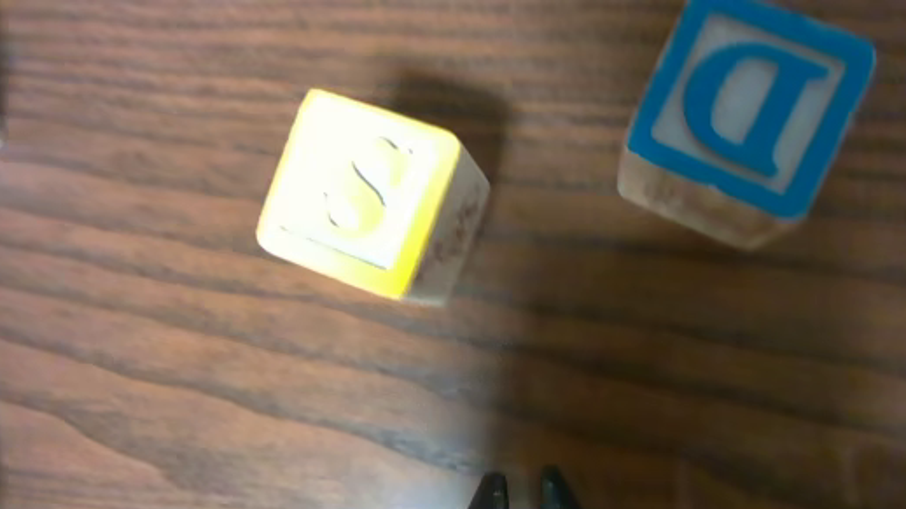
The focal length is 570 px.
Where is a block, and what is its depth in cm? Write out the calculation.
Location: (763, 72)
Opposite edges: (652, 78), (833, 158)
Apparent span = √((833 - 652)² + (158 - 78)²) = 198 px
Real span ≈ 3.0 cm
Depth = focal length · real span / apparent span = 570 · 3.0 / 198 = 8.6 cm
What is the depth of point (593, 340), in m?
0.120
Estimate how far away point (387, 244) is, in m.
0.097
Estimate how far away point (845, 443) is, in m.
0.112
